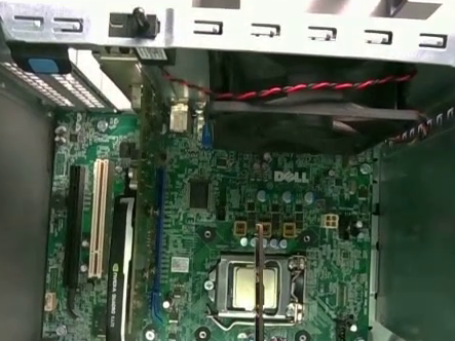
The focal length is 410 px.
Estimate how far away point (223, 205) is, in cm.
30.9
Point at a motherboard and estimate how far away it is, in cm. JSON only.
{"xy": [156, 211], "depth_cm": 28.5}
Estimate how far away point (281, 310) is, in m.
0.302
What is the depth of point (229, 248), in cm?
30.8
